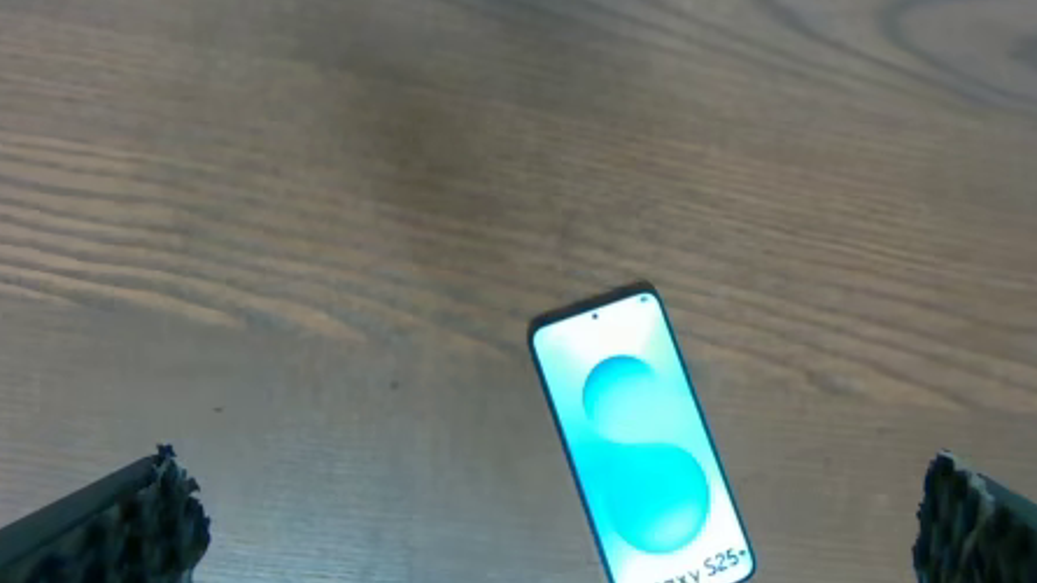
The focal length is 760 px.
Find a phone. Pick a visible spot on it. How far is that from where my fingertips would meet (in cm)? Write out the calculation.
Where the fingertips would meet: at (560, 511), depth ~ 9.5 cm
Phone: at (604, 350), depth ~ 39.8 cm
Ahead = object depth - fingertip depth = 39.8 - 9.5 = 30.3 cm
Right of the fingertips ~ 2.0 cm
Down from the fingertips ~ 2.3 cm
Distance = sqrt(ahead**2 + right**2 + down**2) = sqrt(30.3**2 + 2.0**2 + 2.3**2) = 30.5 cm
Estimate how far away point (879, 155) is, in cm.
47.4
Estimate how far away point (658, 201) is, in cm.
43.5
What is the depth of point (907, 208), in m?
0.469
